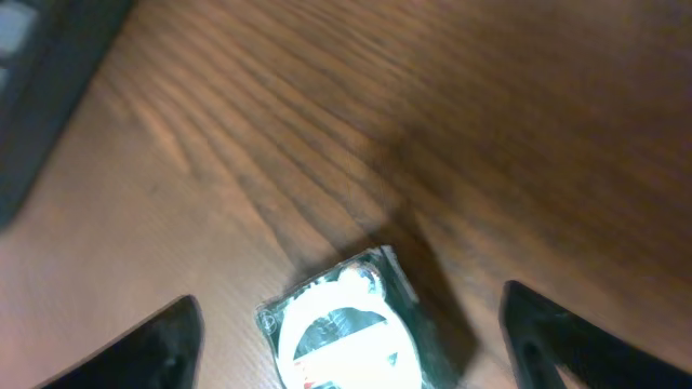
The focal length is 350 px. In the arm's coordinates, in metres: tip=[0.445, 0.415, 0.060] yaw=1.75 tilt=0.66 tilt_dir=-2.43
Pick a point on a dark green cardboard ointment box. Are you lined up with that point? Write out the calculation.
Dark green cardboard ointment box: at (347, 327)
Where the gripper would land if it went straight down: (377, 300)
Offset right in the picture ≈ -0.012 m
Offset up in the picture ≈ -0.011 m
Picture right, in the arm's axes = (cos(yaw), sin(yaw)) = (cos(1.75), sin(1.75)) = (-0.178, 0.984)
Picture up, in the arm's axes = (-sin(yaw), cos(yaw)) = (-0.984, -0.178)
Move = offset right * picture right + offset up * picture up = -0.012 * (-0.178, 0.984) + (-0.011) * (-0.984, -0.178) = (0.013, -0.010) m
Goal = tip + move = (0.445, 0.415) + (0.013, -0.010) = (0.458, 0.405) m
Distance to move = sqrt(0.013^2 + (-0.010)^2) = 0.016 m
Lined up (within 0.02 m)? 0.016 < 0.02, so yes
